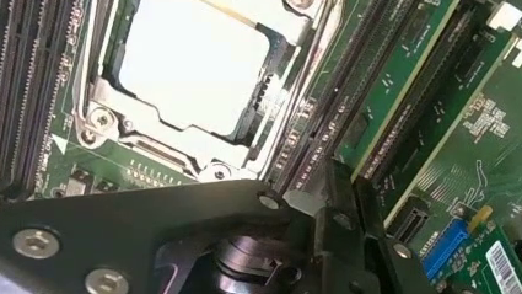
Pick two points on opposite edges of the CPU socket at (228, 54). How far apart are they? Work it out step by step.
Actual size ≈ 7.8 cm
Opposite edges: (87, 33), (317, 68)
Size in the image = sqrt((317 - 87)^2 + (68 - 33)^2) = 233 px
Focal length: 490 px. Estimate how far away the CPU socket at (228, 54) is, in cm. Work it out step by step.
Depth = focal length * actual size / size in the image = 490 * 7.8 / 233 = 16.4 cm
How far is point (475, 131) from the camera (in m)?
0.172
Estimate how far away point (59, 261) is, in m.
0.073
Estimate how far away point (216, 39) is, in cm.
15.7
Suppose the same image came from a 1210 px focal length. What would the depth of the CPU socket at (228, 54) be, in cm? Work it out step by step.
Depth = focal length * actual size / size in the image = 1210 * 7.8 / 233 = 40.5 cm
